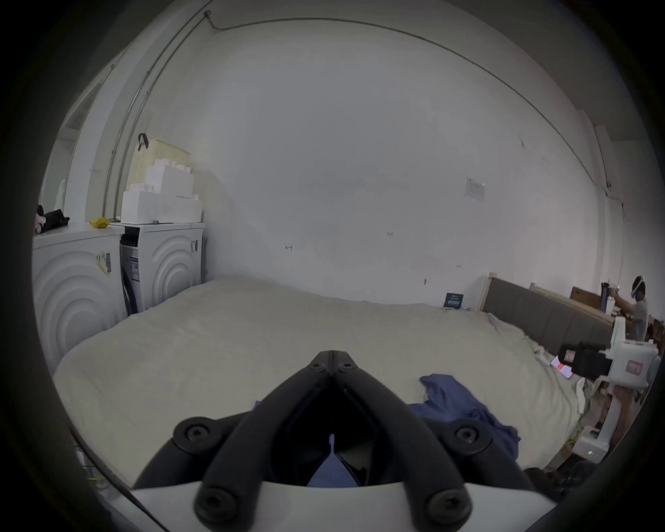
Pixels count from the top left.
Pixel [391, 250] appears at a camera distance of 1288 mm.
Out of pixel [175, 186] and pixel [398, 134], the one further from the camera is pixel [398, 134].
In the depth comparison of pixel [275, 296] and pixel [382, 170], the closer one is pixel [275, 296].
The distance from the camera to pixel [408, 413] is 53 mm.
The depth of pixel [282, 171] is 1180 mm.
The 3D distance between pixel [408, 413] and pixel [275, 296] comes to 1043 mm.
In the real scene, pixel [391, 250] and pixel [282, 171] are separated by 900 mm, point to point.
